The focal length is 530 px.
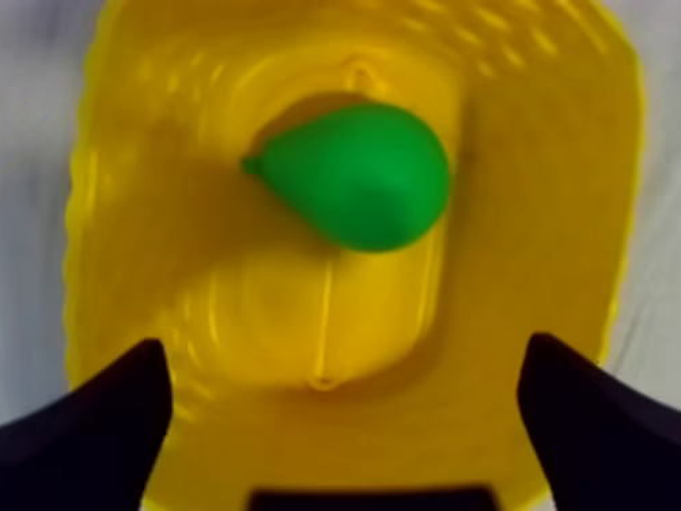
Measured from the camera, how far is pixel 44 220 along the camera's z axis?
27.8 centimetres

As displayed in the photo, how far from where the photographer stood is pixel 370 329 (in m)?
0.278

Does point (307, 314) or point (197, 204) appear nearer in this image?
point (197, 204)

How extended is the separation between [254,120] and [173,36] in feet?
0.233

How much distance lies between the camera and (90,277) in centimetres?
16.6

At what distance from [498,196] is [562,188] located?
0.044 meters

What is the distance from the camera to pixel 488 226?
24.8cm

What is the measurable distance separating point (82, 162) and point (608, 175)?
7.20 inches

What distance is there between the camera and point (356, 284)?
0.895ft

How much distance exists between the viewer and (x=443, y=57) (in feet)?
0.775

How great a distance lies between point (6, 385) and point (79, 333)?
196 mm

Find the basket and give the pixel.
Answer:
(155,245)

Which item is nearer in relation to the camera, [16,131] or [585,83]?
[585,83]

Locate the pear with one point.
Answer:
[356,177]

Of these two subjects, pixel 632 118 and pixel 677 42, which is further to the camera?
pixel 677 42

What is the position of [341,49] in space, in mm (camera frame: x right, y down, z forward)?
(1, -97, 236)

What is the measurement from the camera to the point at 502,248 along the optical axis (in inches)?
9.37

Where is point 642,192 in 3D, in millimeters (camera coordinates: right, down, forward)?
(183, -39, 280)

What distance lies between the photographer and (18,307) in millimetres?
284
